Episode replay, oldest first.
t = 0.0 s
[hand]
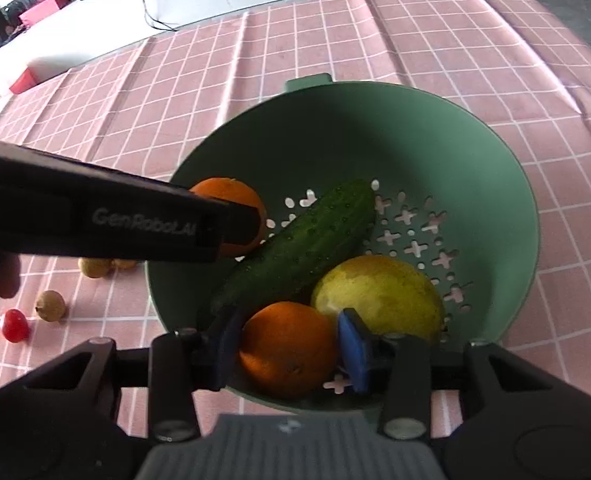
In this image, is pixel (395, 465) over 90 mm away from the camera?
No

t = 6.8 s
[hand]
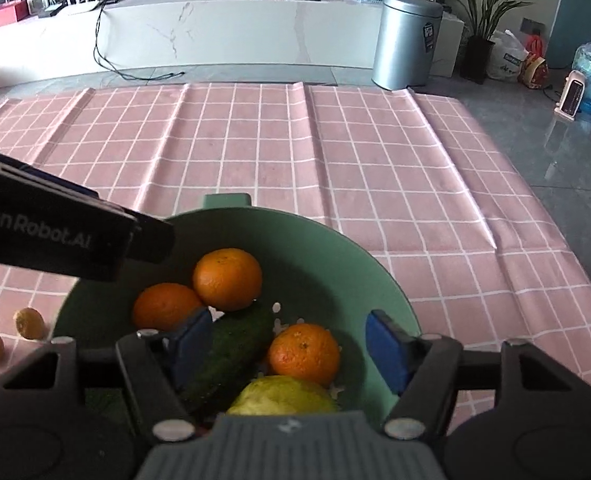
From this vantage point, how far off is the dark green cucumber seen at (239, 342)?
228 mm

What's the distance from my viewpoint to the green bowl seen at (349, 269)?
238 mm

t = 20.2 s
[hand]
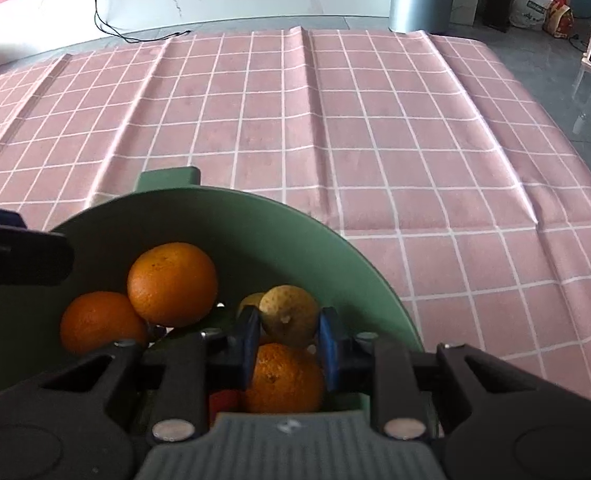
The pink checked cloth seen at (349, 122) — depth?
333 mm

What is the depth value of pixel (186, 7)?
1371 mm

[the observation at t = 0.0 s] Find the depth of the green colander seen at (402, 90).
218 mm

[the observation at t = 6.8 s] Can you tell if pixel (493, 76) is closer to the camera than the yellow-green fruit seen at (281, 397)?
No

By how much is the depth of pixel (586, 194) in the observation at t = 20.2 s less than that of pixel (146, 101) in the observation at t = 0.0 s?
152 mm

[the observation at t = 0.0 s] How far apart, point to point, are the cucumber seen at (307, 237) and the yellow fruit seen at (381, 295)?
72 mm

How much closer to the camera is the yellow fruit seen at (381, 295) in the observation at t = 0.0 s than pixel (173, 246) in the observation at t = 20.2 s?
28 mm

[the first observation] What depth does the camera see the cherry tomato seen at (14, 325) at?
260 mm

